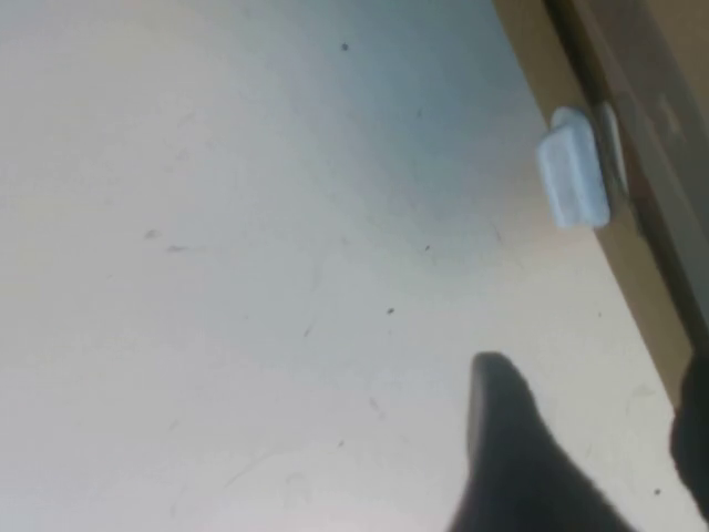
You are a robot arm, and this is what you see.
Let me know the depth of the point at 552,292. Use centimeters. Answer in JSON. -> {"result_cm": 36.0}
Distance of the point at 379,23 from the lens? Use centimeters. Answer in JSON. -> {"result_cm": 32.8}
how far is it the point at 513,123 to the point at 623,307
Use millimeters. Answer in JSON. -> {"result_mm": 121}
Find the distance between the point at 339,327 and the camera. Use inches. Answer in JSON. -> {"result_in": 12.4}
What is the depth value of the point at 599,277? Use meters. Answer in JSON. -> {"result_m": 0.372}
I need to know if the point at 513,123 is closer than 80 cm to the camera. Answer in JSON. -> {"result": true}
